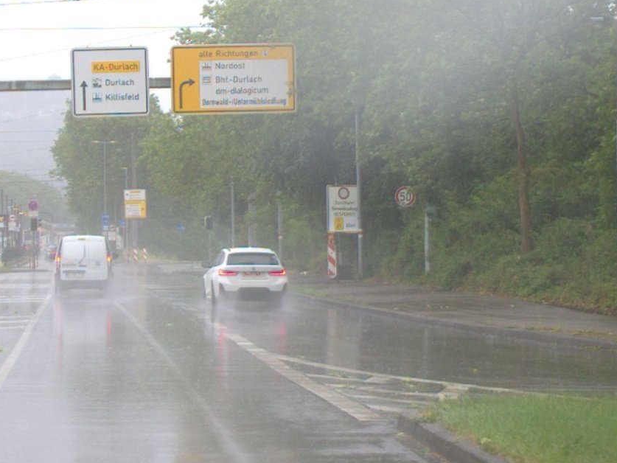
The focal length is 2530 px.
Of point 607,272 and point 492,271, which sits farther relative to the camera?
point 492,271

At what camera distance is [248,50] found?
74006 millimetres

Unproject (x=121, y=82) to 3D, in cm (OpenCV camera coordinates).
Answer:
(-547, -433, 7378)

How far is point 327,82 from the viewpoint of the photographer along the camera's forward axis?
73.4 meters

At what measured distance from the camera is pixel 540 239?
63940 mm

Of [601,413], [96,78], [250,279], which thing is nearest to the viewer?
[601,413]

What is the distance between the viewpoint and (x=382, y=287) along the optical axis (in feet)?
244

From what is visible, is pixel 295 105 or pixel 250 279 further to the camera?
pixel 295 105

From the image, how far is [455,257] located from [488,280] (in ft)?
26.5

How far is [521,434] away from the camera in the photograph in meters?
17.1

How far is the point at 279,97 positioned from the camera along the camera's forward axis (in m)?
74.1

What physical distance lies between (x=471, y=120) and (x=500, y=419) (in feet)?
168

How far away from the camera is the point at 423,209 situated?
74.8 metres

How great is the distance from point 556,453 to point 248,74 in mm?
58310

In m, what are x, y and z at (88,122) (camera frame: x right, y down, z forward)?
(-6.45, -3.20, 73.86)

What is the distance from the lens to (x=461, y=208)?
7484 cm

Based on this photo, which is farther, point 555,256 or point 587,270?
point 555,256

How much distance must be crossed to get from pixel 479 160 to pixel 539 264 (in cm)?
1241

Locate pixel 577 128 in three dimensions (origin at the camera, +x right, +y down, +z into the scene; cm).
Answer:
(813, -308, 7713)

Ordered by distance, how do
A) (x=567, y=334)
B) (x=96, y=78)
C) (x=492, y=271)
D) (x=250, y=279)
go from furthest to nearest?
(x=96, y=78) > (x=492, y=271) > (x=250, y=279) > (x=567, y=334)

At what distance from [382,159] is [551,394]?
5006cm

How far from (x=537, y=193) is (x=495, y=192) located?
426 cm

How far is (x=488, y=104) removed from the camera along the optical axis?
229 ft
